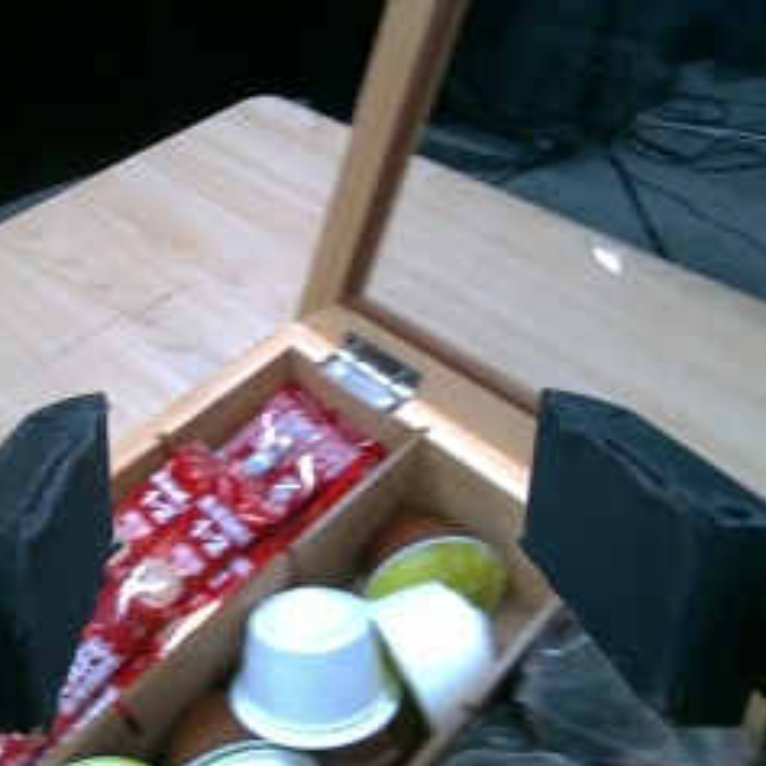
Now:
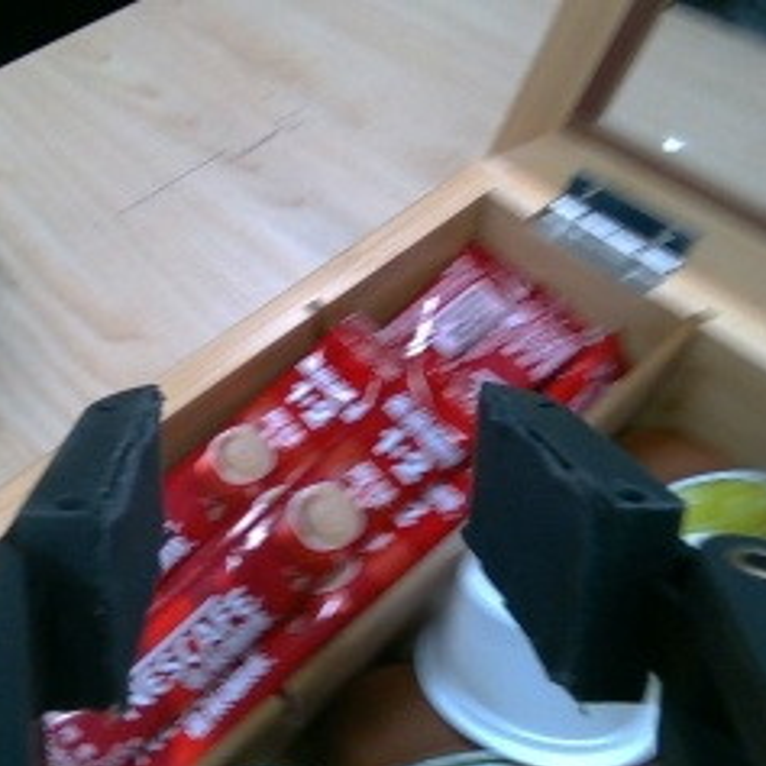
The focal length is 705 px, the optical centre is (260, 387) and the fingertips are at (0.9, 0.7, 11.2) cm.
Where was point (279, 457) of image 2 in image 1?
[134, 545]
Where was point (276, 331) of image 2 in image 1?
[135, 453]
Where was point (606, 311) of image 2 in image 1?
[373, 428]
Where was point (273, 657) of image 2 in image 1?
[121, 688]
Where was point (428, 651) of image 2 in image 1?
[238, 679]
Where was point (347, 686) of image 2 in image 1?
[185, 710]
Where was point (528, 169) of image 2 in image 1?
[316, 330]
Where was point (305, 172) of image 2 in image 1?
[192, 324]
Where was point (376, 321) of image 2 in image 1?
[213, 443]
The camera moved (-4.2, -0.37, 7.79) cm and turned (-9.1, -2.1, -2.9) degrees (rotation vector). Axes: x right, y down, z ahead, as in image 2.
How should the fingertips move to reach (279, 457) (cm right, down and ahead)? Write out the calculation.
In image 1: (134, 545)
Lens distortion: small
With the camera's turn undone = (134, 545) rotated by (9.1, 2.1, 2.9) degrees = (158, 424)
Shift in x = 158 - 279 = -121 px
Pixels from centre = 158 - 260 = -102 px
Depth = (focal length * move right - pixels from centre * move ahead) / shift = (705 * (-4.2) - (-102) * 7.79) / (-121) = (-2961 - (-794.58)) / (-121) = -2166.42 / (-121) = 17.9 cm
Right of the camera = (x - centre x) * depth / focal length = (279 - 260) * 17.9 / 705 = 0.5 cm
Down from the camera = (y - centre y) * depth / focal length = (457 - 387) * 17.9 / 705 = 1.8 cm
Offset = (right, down, depth) - fingertips = (0.5, 1.8, 17.9) - (0.9, 0.7, 11.2) = (-0.4, 1.1, 6.7) cm
Between the fingers? no
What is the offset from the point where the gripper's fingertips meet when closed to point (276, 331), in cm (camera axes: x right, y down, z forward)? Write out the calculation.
In image 1: (135, 453)
Lens distortion: small
With the camera's turn undone = (135, 453) rotated by (9.1, 2.1, 2.9) degrees = (161, 335)
Shift in x = 161 - 276 = -115 px
Pixels from centre = 161 - 260 = -99 px
Depth = (focal length * move right - pixels from centre * move ahead) / shift = (705 * (-4.2) - (-99) * 7.79) / (-115) = (-2961 - (-771.21)) / (-115) = -2189.79 / (-115) = 19.0 cm
Right of the camera = (x - centre x) * depth / focal length = (276 - 260) * 19.0 / 705 = 0.4 cm
Down from the camera = (y - centre y) * depth / focal length = (331 - 387) * 19.0 / 705 = -1.5 cm
Offset = (right, down, depth) - fingertips = (0.4, -1.5, 19.0) - (0.9, 0.7, 11.2) = (-0.5, -2.2, 7.8) cm
Between the fingers? no
